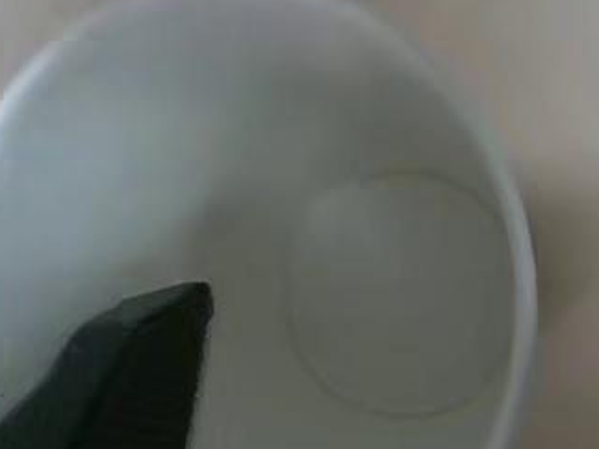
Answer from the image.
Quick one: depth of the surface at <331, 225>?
approx. 0.144 meters
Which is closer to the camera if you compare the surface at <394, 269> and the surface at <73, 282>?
the surface at <73, 282>
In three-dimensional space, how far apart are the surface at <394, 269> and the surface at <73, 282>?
approx. 0.068 meters
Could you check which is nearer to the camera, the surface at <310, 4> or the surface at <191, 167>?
the surface at <310, 4>
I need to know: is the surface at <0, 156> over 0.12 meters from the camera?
nope
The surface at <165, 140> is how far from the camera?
approx. 0.108 meters
